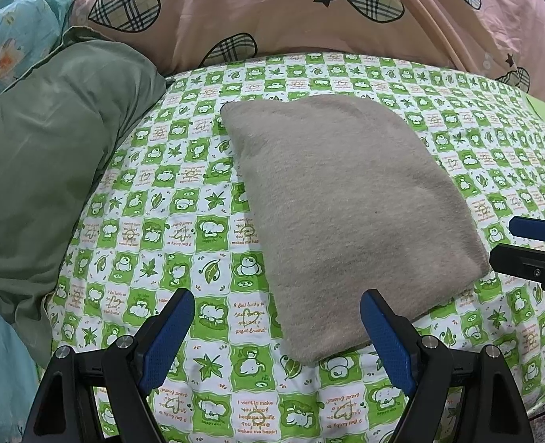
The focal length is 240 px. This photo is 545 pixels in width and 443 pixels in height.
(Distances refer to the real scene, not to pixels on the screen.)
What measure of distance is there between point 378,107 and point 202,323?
34.0cm

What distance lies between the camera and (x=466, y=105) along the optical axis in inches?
12.75

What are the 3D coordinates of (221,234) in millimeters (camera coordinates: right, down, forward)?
(-56, 15, 266)

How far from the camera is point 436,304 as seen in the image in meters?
0.186

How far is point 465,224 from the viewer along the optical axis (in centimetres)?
19.7

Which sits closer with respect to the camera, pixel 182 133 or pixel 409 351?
pixel 409 351

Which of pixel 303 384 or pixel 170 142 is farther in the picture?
pixel 170 142

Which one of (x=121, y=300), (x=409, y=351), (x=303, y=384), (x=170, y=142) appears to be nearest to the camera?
(x=409, y=351)

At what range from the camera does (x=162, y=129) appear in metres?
0.370

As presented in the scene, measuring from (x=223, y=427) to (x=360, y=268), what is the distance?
184mm

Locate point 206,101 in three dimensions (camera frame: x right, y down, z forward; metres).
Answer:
(-0.117, -0.211, 0.384)

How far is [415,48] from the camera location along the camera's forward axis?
35.7 centimetres

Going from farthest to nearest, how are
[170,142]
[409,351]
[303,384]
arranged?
[170,142]
[303,384]
[409,351]

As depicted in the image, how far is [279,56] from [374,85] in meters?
0.200

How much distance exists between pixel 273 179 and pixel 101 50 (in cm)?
42.5

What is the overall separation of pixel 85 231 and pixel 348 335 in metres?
0.370

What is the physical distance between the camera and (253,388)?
177 millimetres

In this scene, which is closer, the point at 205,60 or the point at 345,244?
the point at 345,244

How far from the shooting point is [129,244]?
27.1 centimetres

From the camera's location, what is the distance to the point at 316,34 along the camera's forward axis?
376 mm

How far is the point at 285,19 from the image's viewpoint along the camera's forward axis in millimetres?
350

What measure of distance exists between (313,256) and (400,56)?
0.492 meters

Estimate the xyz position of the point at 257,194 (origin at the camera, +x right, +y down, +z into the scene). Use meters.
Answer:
(-0.015, -0.027, 0.241)
